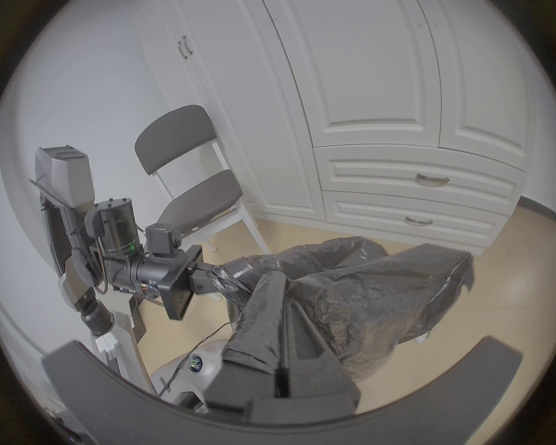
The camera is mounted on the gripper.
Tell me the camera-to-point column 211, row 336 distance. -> 542 mm
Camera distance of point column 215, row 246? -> 971 mm
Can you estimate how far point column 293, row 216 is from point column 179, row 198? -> 591 mm
